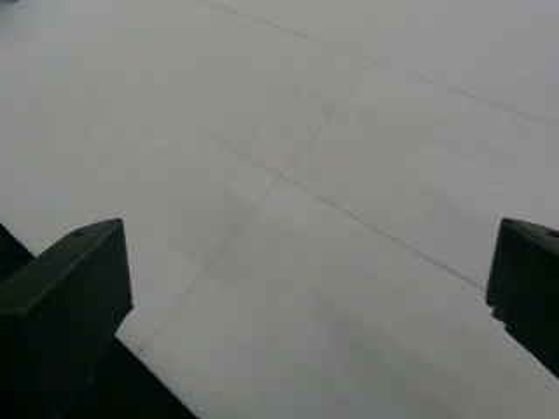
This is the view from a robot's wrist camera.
Question: Length of the straight line joining the surface at 413,252 and the surface at 489,243 (inches)?
Answer: 1.3

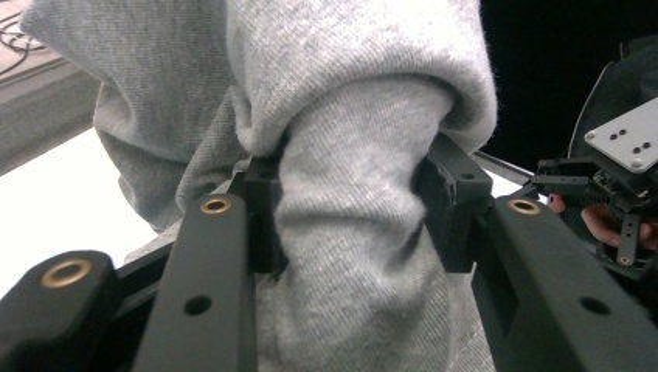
Question: Length of the straight line joining the surface at 332,165 and the surface at 402,313 (inches)?
Answer: 1.5

